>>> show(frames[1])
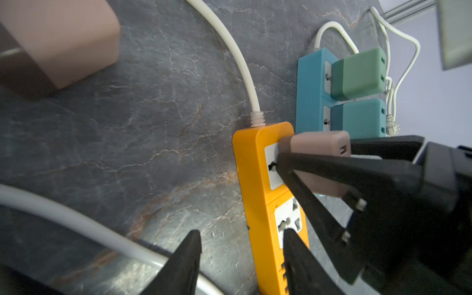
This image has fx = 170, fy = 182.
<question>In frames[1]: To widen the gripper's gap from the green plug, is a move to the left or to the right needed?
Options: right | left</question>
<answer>left</answer>
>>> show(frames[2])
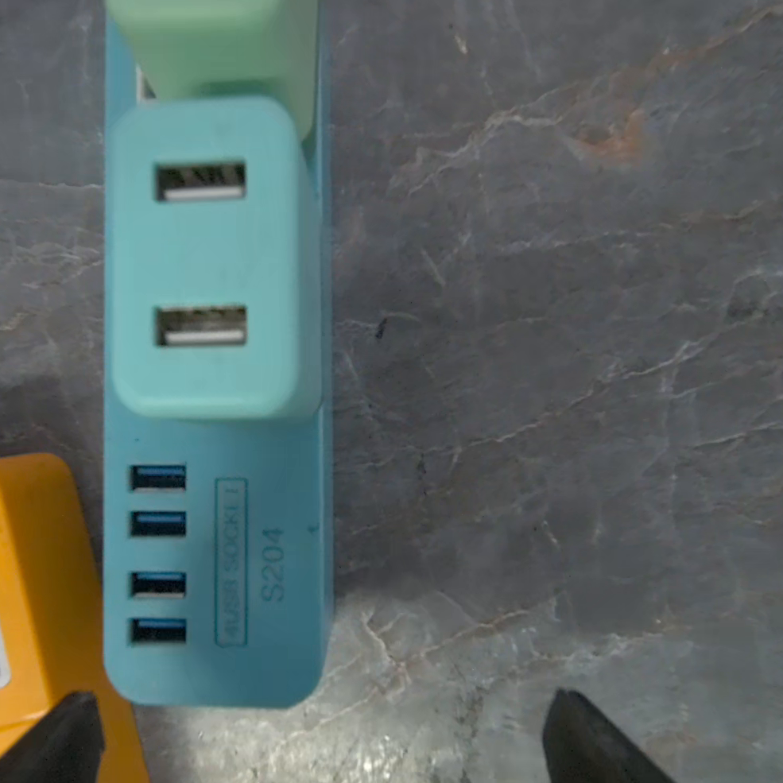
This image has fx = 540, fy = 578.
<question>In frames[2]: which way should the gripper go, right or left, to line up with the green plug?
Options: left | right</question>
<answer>left</answer>
